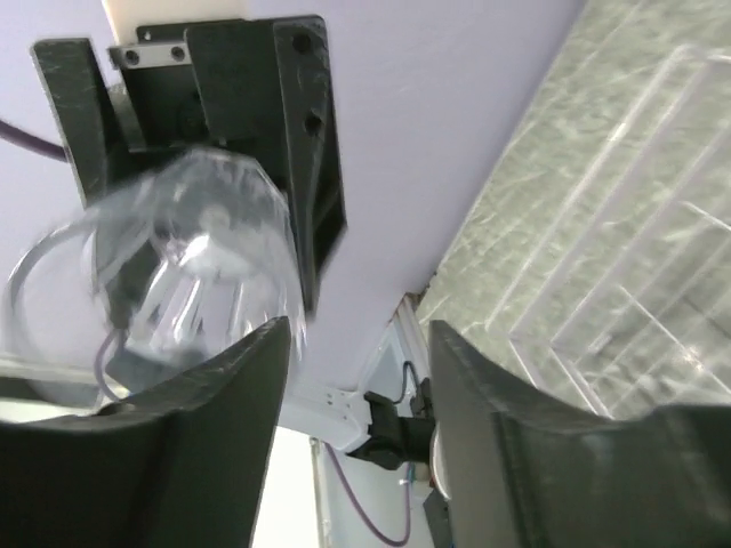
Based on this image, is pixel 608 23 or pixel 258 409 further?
pixel 608 23

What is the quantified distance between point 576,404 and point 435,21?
1.681 feet

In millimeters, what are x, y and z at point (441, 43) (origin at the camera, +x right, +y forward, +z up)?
(94, 620, 317)

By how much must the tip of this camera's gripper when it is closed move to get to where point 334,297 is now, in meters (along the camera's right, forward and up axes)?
(-0.070, 0.702, -0.030)

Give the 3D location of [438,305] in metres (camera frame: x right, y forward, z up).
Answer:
(0.108, 0.762, -0.057)

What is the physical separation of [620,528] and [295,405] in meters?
0.523

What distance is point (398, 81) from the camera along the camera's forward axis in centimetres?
63.9

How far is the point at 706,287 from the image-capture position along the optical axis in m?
0.369

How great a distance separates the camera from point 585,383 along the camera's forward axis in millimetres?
457

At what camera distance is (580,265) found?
1.629ft

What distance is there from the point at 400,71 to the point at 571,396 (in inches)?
18.78

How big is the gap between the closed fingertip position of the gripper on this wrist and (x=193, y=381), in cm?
6.7

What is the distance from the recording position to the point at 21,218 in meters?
0.654

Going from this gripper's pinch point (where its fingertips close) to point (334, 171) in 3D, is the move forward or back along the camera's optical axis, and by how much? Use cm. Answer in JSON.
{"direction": "forward", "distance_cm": 7.5}

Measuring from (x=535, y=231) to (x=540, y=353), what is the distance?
15.8cm

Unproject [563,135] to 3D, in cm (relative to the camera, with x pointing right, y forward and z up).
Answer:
(24.0, 56.5, 17.3)

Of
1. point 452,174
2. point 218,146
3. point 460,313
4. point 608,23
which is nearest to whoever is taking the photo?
point 218,146

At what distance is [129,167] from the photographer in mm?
205

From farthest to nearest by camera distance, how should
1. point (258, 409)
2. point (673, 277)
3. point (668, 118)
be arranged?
point (668, 118), point (673, 277), point (258, 409)

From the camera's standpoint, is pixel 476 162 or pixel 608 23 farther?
pixel 476 162

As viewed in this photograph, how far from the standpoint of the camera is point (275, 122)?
215 mm

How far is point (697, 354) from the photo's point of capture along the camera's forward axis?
364 mm

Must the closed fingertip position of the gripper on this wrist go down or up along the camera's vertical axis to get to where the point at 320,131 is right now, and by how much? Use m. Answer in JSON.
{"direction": "up", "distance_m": 0.080}

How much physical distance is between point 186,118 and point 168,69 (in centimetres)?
2.3

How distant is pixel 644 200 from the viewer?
440 millimetres

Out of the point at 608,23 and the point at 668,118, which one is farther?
the point at 608,23
